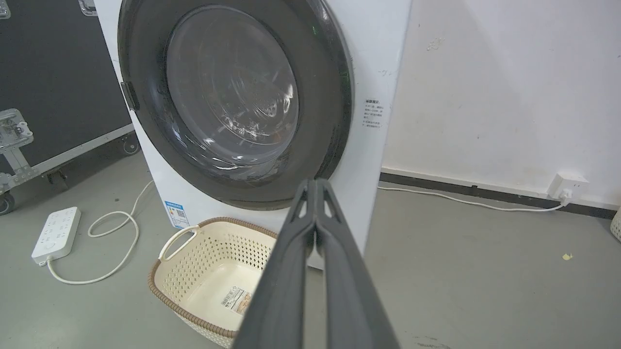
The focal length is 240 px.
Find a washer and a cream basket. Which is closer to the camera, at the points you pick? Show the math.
Washer: pixel (257, 79), depth ≈ 45.7 cm
Cream basket: pixel (204, 277), depth ≈ 63.8 cm
Comparison: 45.7 < 63.8
Closer: washer
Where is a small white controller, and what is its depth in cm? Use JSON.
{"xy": [55, 243], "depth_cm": 71.2}
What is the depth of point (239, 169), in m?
0.524
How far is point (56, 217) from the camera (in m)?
0.815
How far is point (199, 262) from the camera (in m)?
0.625
